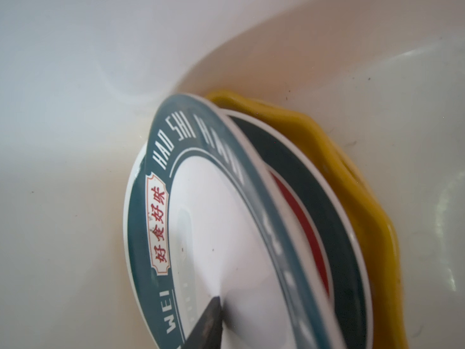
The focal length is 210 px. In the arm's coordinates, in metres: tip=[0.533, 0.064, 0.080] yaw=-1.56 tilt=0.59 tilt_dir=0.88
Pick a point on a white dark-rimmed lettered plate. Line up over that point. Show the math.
White dark-rimmed lettered plate: pixel (212, 235)
Spot straight below the gripper: (258, 308)
Error right in the image ≈ -0.025 m
Error up in the image ≈ 0.027 m
Image right, in the arm's axes = (cos(yaw), sin(yaw)) = (cos(-1.56), sin(-1.56)) = (0.011, -1.000)
Image up, in the arm's axes = (-sin(yaw), cos(yaw)) = (1.000, 0.011)
Move = error right × image right + error up × image up = -0.025 × (0.011, -1.000) + 0.027 × (1.000, 0.011) = (0.027, 0.025) m
Goal = tip + move = (0.533, 0.064) + (0.027, 0.025) = (0.560, 0.089) m
Distance to move = √(0.027² + 0.025²) = 0.037 m
Lined up already (within 0.02 m)? 0.037 ≥ 0.02, so no
